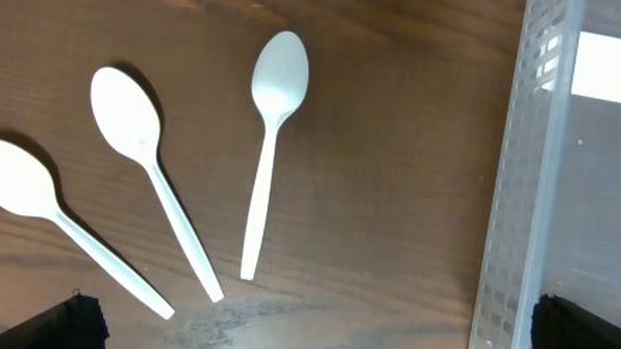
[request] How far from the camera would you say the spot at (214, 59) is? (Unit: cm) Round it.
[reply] The depth at the spot at (214, 59) is 31 cm.
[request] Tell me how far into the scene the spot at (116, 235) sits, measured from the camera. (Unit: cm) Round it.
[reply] The distance from the camera to the spot at (116, 235) comes out to 31 cm.
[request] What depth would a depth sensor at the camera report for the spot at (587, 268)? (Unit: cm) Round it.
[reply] The distance between the lens and the spot at (587, 268) is 31 cm.
